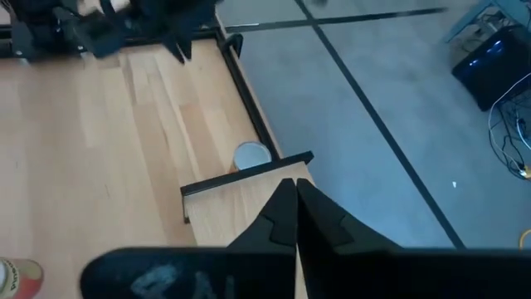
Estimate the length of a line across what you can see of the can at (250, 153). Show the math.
Actual span ≈ 6.4 cm
Opposite edges: (233, 159), (267, 149)
Span in the image = √((267 - 233)² + (159 - 149)²) = 35 px
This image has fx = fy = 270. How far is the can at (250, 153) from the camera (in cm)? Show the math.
Depth = focal length × actual span / span in the image = 270 × 6.4 / 35 = 49.4 cm
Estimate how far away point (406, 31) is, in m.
2.48
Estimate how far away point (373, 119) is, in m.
1.88
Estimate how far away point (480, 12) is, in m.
2.28
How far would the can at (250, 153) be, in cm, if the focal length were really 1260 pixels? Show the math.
Depth = focal length × actual span / span in the image = 1260 × 6.4 / 35 = 230.4 cm
